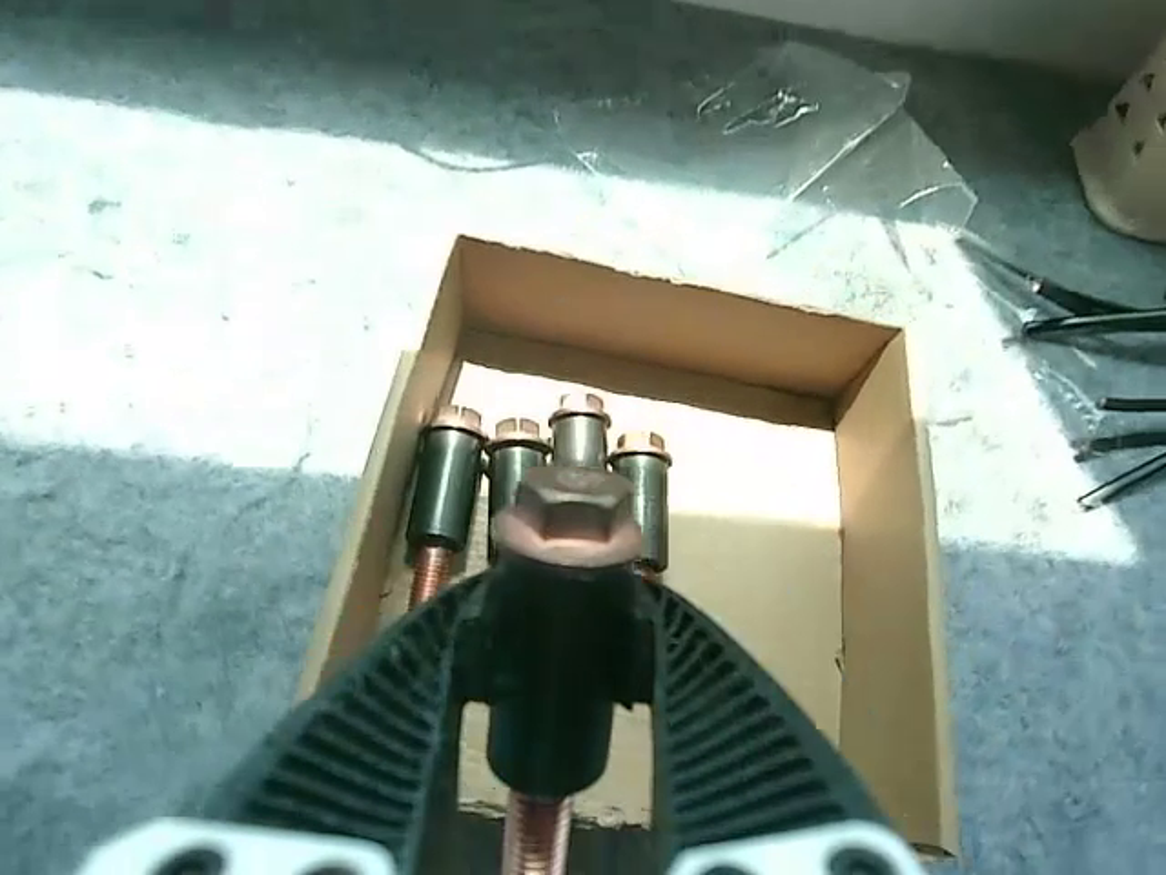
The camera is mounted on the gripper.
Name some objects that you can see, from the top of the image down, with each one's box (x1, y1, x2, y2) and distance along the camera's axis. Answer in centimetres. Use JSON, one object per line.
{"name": "beige plastic basket", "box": [1073, 40, 1166, 242], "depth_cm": 37.2}
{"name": "clear plastic bag", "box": [556, 42, 975, 275], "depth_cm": 35.4}
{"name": "cardboard box", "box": [301, 237, 958, 853], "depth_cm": 28.3}
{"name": "black cable", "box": [1033, 279, 1139, 315], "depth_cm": 33.3}
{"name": "black cable", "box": [1020, 308, 1166, 339], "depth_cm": 33.4}
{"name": "black cable", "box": [1077, 452, 1166, 510], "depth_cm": 30.5}

